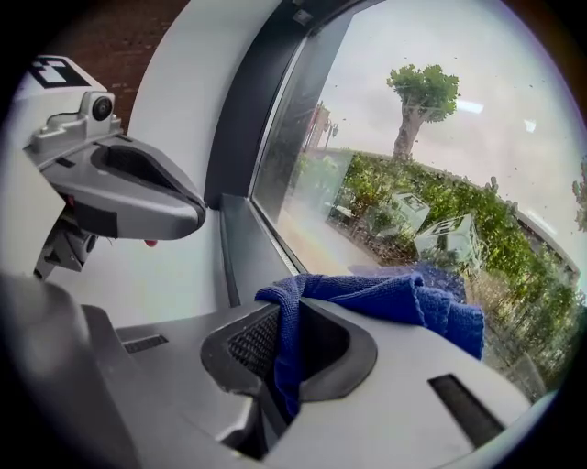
Operator: Tell me the distance from the viewpoint to the spot at pixel (170, 223).
1) 11 centimetres
2) 6 centimetres
3) 4 centimetres
Robot: 2) 6 centimetres
Operator: between the spot at pixel (216, 274) and the spot at pixel (264, 131) which is further from camera
1) the spot at pixel (216, 274)
2) the spot at pixel (264, 131)
Robot: 2) the spot at pixel (264, 131)
Operator: Which is farther from the spot the photo was taken from, the spot at pixel (293, 290) or the spot at pixel (169, 275)?
1) the spot at pixel (293, 290)
2) the spot at pixel (169, 275)
Robot: 2) the spot at pixel (169, 275)
Operator: Could you check which is nearer to the camera, the spot at pixel (204, 331) or the spot at pixel (279, 351)?
1) the spot at pixel (279, 351)
2) the spot at pixel (204, 331)
Robot: 2) the spot at pixel (204, 331)
